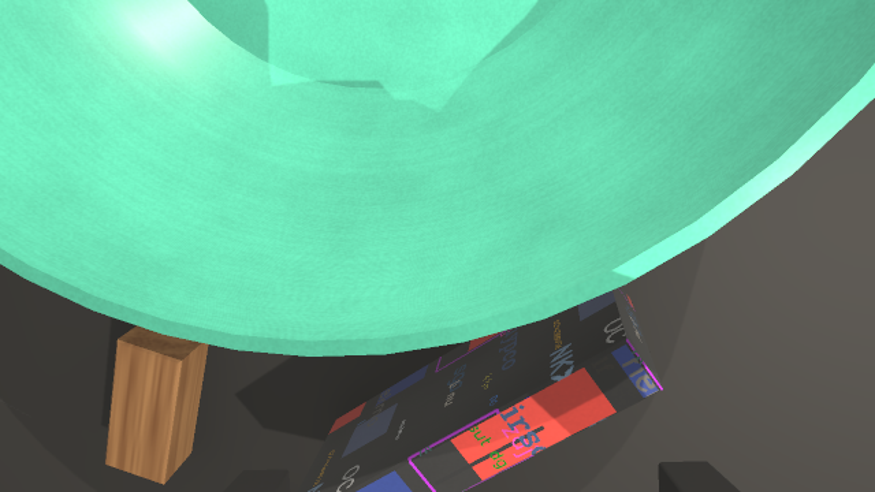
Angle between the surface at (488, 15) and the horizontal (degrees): 0 degrees
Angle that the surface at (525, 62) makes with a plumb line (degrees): 49 degrees
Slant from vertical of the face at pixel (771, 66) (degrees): 20 degrees
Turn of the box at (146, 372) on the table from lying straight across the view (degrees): 75 degrees
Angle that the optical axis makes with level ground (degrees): 70 degrees
